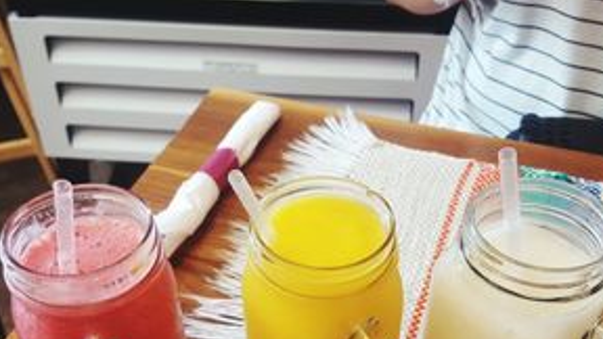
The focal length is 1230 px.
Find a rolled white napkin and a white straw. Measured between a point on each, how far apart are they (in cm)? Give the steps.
Rolled white napkin: pixel (214, 174), depth ≈ 81.2 cm
White straw: pixel (63, 227), depth ≈ 61.0 cm
Offset in the image plane ≈ 7.0 cm
Depth offset = 81.2 - 61.0 = 20.2 cm
Distance = √(offset in the image plane² + depth offset²) = √(7.0² + 20.2²) = 21.4 cm
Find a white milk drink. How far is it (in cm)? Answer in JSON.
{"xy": [526, 317], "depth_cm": 61.6}
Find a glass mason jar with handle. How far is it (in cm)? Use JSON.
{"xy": [99, 321], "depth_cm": 60.5}
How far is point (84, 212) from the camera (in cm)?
65.4
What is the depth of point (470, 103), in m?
1.005
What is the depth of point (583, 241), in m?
0.659
